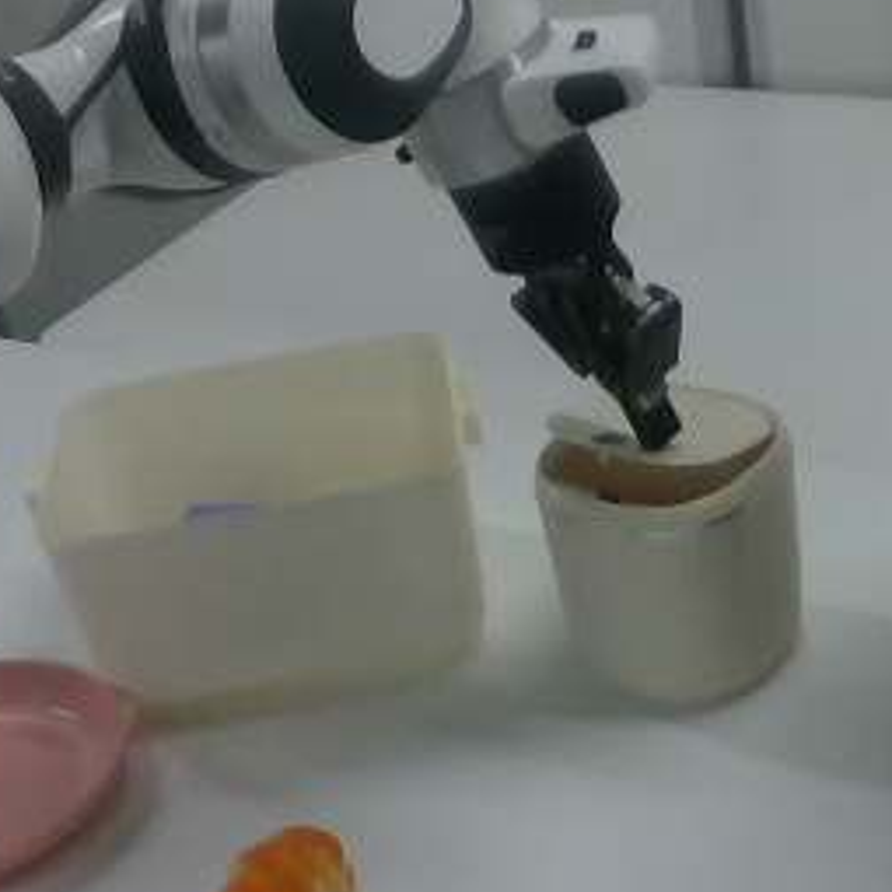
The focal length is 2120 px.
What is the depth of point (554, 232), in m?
1.017
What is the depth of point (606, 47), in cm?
97.8
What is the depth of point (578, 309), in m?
1.051
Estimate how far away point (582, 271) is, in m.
1.034
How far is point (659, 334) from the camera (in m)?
1.038
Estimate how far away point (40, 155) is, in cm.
88.9
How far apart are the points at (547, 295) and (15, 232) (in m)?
0.372
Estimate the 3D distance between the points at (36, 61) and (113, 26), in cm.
4.0
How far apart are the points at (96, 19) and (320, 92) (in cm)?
12.9
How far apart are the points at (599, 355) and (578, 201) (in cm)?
8.7
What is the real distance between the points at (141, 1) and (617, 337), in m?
0.285
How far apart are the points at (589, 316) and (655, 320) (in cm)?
4.4
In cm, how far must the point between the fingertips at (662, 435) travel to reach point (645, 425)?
2.0
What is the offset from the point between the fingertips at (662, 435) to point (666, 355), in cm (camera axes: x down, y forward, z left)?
-3.8, -4.9, -0.2
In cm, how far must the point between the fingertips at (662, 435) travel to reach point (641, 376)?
6.6
